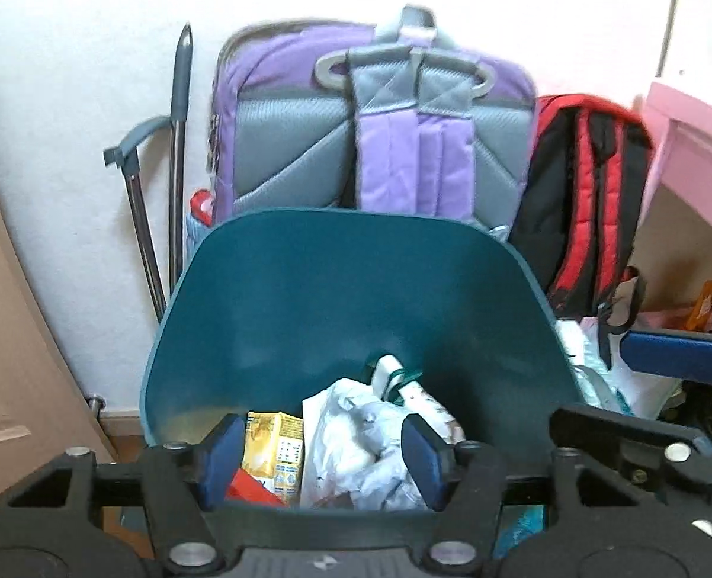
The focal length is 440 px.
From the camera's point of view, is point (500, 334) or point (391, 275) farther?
point (391, 275)

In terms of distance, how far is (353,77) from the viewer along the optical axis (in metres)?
0.310

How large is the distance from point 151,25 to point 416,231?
39.4 centimetres

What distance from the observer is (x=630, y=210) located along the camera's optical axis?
59.8 centimetres

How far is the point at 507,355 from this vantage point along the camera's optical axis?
1.000 ft

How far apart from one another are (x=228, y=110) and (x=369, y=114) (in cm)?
11.2

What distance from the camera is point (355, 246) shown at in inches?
13.74

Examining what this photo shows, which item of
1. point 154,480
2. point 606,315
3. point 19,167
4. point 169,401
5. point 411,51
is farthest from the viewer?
point 606,315

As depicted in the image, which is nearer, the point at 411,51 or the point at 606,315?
the point at 411,51

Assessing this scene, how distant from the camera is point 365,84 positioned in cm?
31.5

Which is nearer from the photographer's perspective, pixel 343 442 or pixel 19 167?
pixel 343 442

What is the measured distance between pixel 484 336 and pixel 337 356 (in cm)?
14.4

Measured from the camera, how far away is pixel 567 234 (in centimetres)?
59.0

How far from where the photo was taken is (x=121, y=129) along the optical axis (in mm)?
484

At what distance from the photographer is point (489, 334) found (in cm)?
33.3

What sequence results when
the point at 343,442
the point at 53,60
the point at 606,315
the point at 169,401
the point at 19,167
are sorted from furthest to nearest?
the point at 606,315 > the point at 19,167 > the point at 53,60 > the point at 343,442 > the point at 169,401

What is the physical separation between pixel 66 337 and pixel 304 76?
63.8 centimetres

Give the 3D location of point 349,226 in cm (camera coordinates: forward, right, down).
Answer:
(33.8, -0.5, -4.8)

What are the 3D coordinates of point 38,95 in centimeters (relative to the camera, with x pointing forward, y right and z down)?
(41.7, -39.5, -25.6)

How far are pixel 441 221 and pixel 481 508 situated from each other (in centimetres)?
28.4

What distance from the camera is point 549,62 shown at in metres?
0.534

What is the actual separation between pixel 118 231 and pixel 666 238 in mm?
1048

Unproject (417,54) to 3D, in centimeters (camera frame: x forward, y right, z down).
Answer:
(31.3, 5.1, -18.4)
